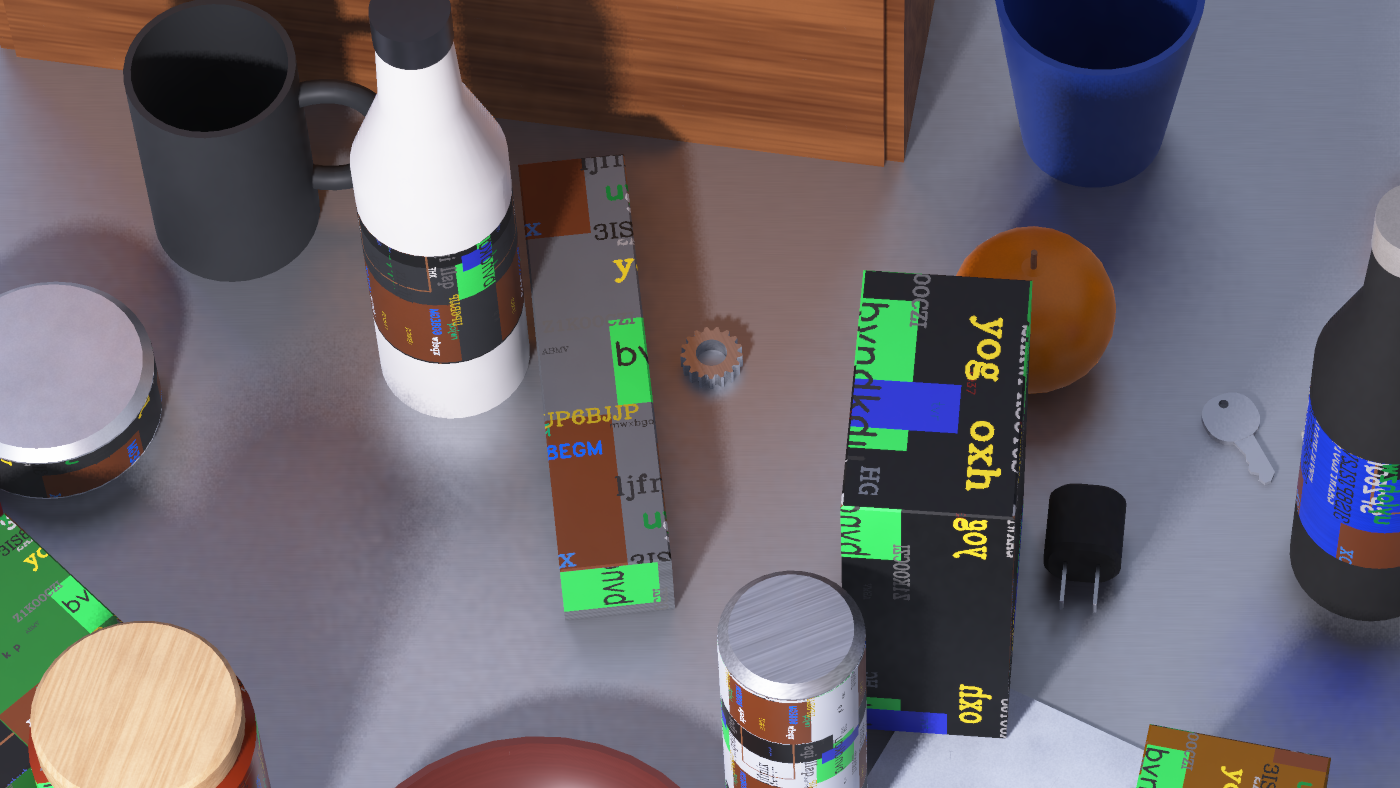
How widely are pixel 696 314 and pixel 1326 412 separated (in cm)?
29.9

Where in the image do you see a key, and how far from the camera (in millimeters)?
(1238, 430), 2028 millimeters

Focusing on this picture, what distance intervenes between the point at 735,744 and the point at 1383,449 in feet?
0.852

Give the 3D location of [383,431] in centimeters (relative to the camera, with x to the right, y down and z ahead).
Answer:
(-12.6, 1.5, 204.4)

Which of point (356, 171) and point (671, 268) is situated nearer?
point (356, 171)

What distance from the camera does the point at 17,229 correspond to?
2102 millimetres

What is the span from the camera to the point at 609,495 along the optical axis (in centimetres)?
197.9

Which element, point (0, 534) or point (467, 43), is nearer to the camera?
point (0, 534)

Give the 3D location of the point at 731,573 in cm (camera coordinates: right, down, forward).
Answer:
(1.2, 7.0, 200.4)

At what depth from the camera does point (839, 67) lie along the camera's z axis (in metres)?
2.052

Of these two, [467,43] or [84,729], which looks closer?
[84,729]

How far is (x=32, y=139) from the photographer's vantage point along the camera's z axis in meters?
2.126

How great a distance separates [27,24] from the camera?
2.128 meters

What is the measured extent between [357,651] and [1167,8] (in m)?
0.417

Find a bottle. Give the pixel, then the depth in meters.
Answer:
[437,222], 1.930 meters

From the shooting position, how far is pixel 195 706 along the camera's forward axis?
182.1 centimetres

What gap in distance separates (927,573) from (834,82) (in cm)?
27.9

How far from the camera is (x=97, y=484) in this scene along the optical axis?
6.649 feet

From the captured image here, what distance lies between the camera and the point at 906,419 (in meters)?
1.845
